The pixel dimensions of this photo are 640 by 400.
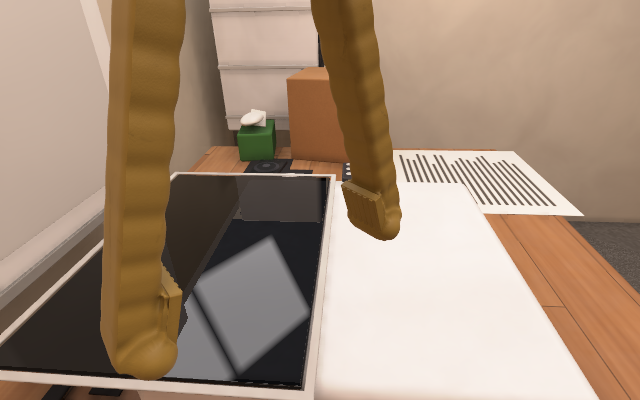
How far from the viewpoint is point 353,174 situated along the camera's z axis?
0.237 meters

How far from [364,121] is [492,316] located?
414mm

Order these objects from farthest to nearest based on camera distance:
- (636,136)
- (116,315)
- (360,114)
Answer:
1. (636,136)
2. (360,114)
3. (116,315)

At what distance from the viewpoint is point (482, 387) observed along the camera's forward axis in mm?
395

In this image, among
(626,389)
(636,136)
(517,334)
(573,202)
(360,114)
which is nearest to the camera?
(360,114)

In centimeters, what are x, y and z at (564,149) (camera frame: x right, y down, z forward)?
(143.2, -29.6, 204.1)

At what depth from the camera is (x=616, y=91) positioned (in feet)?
6.125

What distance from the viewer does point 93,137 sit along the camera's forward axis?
70.0cm

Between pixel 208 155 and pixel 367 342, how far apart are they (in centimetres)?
113.1

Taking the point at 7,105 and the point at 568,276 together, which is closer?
the point at 7,105

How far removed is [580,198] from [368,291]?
227.4 centimetres

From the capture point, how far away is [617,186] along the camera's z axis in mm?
2124

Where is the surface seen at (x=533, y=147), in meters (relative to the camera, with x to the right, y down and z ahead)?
(1.256, -0.309, 2.050)

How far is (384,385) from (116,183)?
14.98 inches

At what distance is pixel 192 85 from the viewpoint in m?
1.593

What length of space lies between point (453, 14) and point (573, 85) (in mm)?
767

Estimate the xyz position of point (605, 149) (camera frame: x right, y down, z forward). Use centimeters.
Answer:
(165.6, -29.3, 202.1)

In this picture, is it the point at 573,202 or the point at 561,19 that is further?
the point at 573,202

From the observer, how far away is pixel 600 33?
1.744 meters

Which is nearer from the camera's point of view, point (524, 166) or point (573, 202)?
point (524, 166)

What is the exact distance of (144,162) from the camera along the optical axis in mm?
125

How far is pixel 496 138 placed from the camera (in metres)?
2.043

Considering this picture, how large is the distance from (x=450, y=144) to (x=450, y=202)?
56.99 inches
